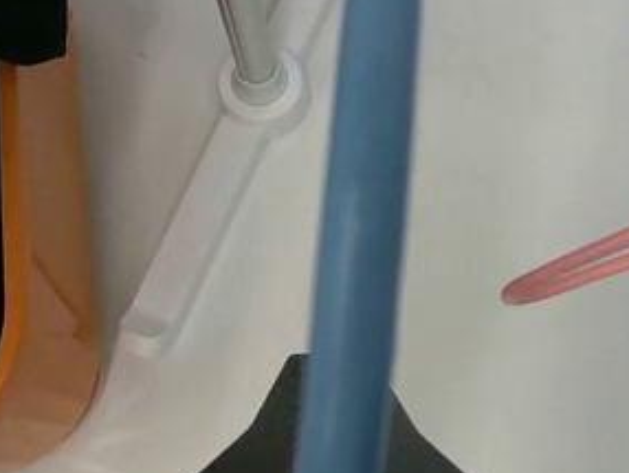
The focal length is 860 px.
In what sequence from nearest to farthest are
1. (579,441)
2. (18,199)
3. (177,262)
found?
1. (18,199)
2. (579,441)
3. (177,262)

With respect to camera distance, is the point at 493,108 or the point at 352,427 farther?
the point at 493,108

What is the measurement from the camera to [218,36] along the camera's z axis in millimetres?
594

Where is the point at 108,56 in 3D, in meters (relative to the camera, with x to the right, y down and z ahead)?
(-0.140, -0.123, 0.599)

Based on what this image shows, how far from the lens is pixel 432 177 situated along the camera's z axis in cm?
54.7

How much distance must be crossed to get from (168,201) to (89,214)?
52 millimetres

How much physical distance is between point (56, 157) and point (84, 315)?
9.0cm

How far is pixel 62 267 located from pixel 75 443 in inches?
5.02

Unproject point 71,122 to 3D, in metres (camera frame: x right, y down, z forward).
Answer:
(-0.150, -0.070, 0.541)

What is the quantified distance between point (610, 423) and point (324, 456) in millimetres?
456

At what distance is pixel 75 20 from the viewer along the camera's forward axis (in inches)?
23.96

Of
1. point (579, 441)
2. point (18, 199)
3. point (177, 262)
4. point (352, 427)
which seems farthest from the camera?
point (177, 262)

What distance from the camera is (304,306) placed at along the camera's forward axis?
0.530 m

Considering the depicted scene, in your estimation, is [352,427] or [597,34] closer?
[352,427]

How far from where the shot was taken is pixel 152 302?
524mm

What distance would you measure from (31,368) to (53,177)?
0.389ft

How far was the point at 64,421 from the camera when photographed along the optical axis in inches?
19.01

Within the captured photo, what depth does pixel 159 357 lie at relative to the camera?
529mm

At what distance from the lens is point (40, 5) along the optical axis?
387 millimetres

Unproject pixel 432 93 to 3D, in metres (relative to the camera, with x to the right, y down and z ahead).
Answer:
(0.077, -0.093, 0.565)

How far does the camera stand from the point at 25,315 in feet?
1.231

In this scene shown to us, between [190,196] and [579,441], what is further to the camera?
[190,196]
